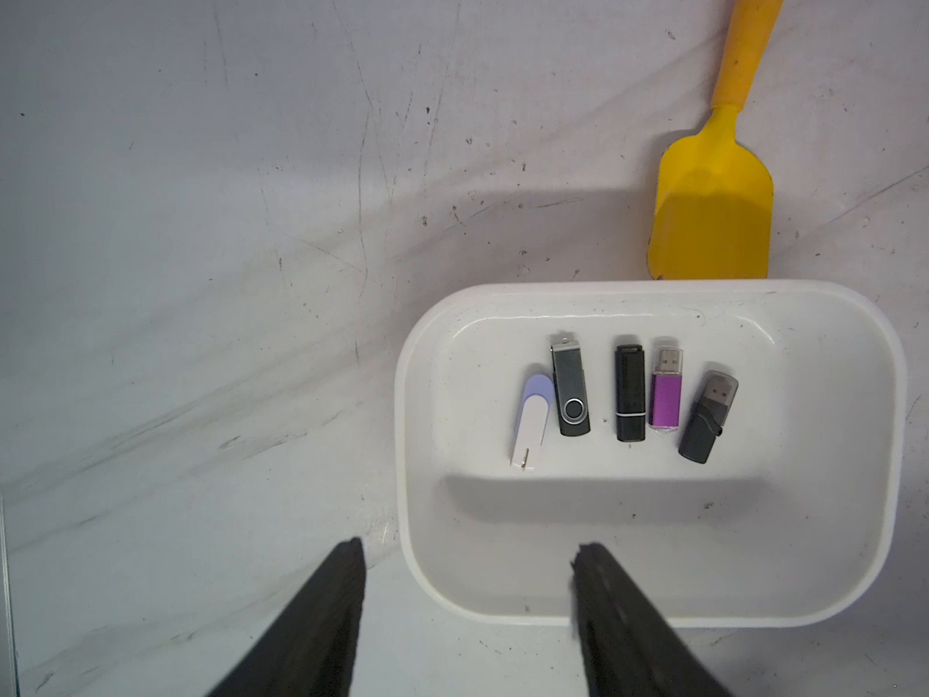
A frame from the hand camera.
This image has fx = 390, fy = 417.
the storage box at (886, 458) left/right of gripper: Right
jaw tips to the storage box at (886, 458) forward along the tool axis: 3.3 inches
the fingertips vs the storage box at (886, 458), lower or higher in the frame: Lower
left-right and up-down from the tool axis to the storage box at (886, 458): Right by 8.0 inches / down by 1.8 inches
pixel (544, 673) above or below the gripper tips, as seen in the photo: Below
